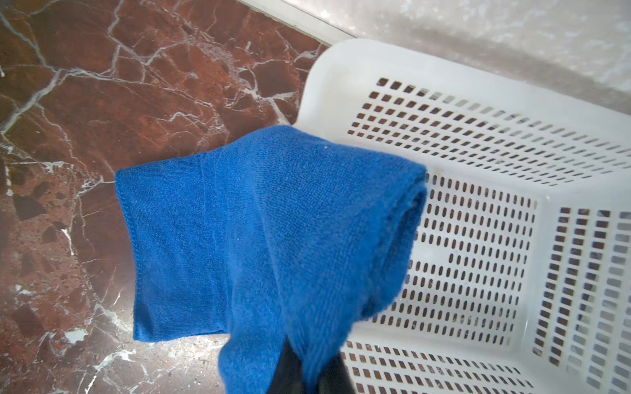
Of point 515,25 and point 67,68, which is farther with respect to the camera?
point 67,68

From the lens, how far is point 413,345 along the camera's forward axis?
0.246m

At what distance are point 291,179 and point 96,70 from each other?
26.2 cm

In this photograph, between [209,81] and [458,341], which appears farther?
[458,341]

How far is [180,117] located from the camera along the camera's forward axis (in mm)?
235

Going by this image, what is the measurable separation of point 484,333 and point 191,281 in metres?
0.337

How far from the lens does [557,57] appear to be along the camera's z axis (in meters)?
0.209

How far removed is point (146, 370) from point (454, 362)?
0.331 m

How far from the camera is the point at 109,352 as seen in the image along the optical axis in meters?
0.233

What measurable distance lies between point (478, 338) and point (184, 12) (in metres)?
0.480

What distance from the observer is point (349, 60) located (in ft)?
0.479

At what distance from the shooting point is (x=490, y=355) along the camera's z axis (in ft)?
0.865

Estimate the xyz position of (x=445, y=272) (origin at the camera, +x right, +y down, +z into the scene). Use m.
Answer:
(0.160, 0.080, 0.256)

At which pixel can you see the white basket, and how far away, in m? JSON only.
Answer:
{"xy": [478, 204], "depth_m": 0.261}

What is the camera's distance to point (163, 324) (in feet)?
0.728

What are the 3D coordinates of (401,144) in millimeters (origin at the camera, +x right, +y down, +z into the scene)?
(98, -52, 231)

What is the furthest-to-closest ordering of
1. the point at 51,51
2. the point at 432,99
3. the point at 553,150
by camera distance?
the point at 51,51
the point at 553,150
the point at 432,99

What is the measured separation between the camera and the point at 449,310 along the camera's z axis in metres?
0.258
